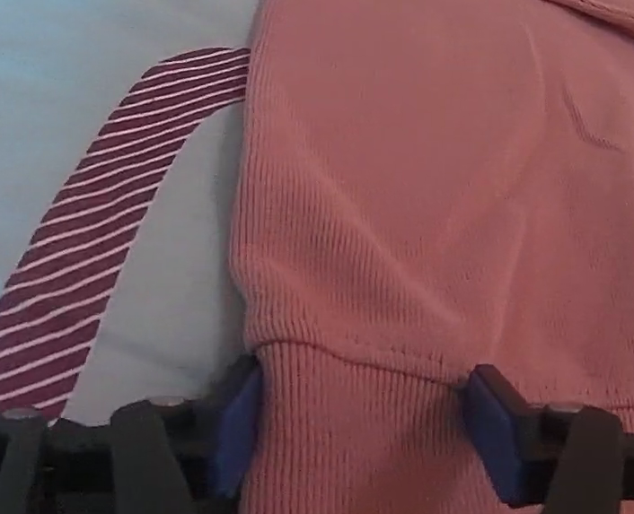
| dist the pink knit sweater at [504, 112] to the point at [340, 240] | 11.7 centimetres |
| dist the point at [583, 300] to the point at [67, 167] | 15.9 centimetres |
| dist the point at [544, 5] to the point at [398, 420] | 29.1 centimetres |
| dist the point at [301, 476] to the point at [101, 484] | 4.7 centimetres |
